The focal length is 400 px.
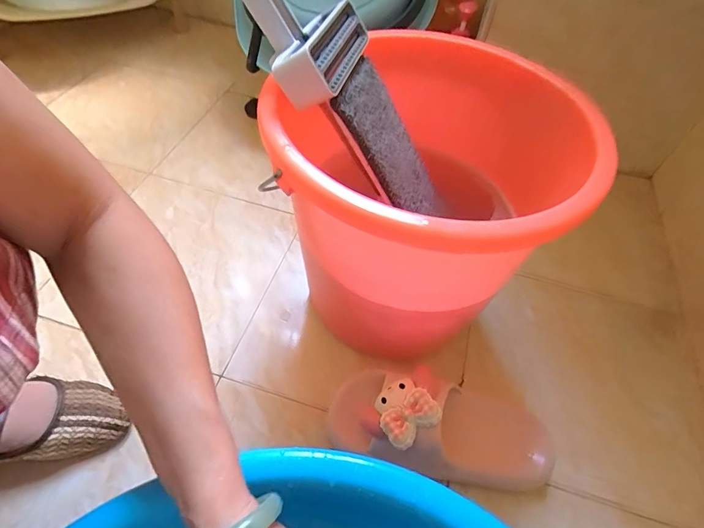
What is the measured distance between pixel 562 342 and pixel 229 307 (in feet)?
1.577

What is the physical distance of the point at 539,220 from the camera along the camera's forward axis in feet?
0.955

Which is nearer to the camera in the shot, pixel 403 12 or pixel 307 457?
pixel 307 457

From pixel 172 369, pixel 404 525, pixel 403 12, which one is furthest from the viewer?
pixel 403 12

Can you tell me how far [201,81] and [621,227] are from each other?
891mm

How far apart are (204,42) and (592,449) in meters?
1.149

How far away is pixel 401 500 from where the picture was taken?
29.2 cm

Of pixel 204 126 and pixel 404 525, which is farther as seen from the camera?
pixel 204 126

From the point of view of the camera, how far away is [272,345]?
1.805 ft

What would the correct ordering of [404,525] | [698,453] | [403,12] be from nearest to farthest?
[404,525] < [698,453] < [403,12]

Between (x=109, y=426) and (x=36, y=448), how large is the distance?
0.066 meters

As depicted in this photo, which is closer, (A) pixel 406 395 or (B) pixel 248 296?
(A) pixel 406 395

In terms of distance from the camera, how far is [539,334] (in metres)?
0.587

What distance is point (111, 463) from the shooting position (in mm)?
452

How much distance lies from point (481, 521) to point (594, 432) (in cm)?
29.8

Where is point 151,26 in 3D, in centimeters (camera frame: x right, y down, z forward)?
(-49.5, -58.8, 99.4)

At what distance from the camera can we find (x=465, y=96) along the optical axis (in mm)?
517

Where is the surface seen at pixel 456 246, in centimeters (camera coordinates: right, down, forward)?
(7.3, -1.2, 28.2)

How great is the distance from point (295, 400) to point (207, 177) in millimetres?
450

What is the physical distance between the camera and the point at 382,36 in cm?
45.9

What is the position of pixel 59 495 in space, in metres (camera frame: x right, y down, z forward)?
(-0.310, 0.245, 0.426)

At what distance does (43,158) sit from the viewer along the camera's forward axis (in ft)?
0.691

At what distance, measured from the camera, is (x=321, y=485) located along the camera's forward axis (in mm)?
300
